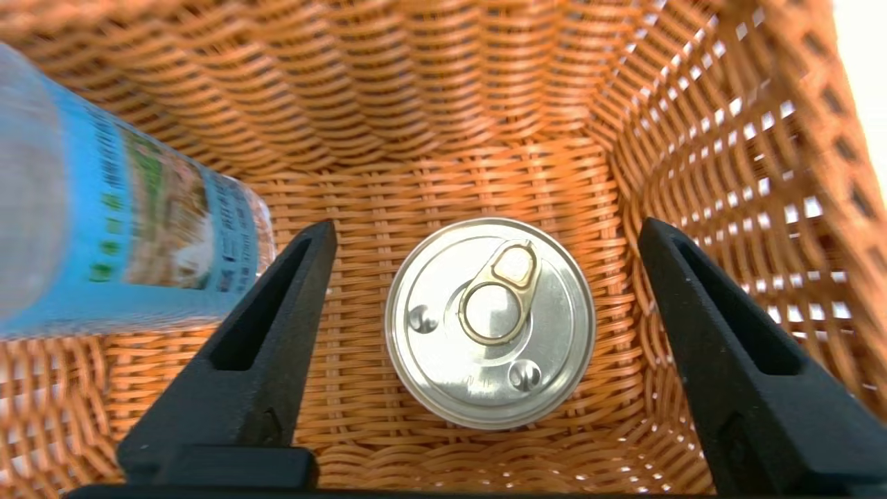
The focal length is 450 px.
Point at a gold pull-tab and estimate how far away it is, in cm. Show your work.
Position in the image: (490, 323)
Edge pixels: (475, 340), (531, 243)
Span in pixels = √((531 - 475)² + (340 - 243)²) = 112 px
True span ≈ 3.6 cm
Distance from the camera = focal length · true span / span in pixels = 450 · 3.6 / 112 = 14.5 cm
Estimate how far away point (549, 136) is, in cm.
19.5
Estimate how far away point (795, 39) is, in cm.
11.0
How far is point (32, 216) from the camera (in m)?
0.088
